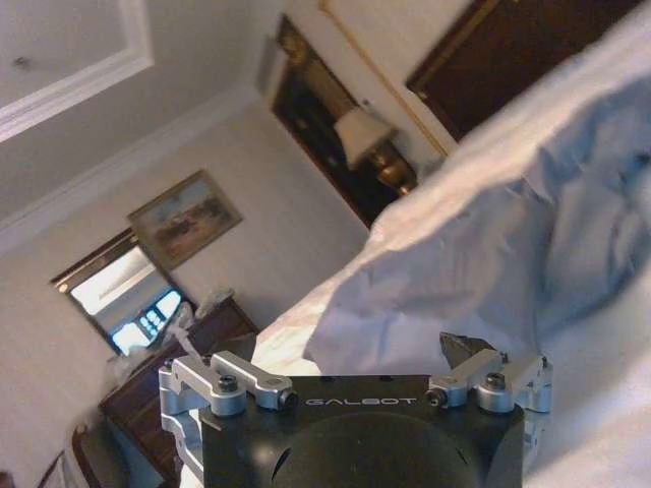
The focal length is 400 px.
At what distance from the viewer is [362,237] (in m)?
4.218

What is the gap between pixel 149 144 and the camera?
3.741m

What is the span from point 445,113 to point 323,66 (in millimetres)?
1137

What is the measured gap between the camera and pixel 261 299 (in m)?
3.768

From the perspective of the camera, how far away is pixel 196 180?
3.811m

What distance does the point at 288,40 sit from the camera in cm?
317.4

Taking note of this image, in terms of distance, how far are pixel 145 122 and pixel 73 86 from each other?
2.792ft

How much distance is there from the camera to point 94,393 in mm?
3209

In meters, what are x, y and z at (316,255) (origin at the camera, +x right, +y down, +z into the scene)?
(-0.101, 0.056, 4.024)

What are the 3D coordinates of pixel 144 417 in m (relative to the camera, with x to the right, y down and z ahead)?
(-1.303, 1.198, 2.855)

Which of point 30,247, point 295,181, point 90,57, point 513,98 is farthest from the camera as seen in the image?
point 295,181

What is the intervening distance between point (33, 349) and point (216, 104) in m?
2.700

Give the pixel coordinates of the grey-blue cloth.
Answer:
[529,203]

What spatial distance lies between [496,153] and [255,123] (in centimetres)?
340.3

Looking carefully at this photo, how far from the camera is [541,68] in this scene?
1.882 metres

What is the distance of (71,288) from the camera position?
10.729ft

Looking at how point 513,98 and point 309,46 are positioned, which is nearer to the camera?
point 513,98

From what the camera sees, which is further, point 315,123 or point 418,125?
point 315,123
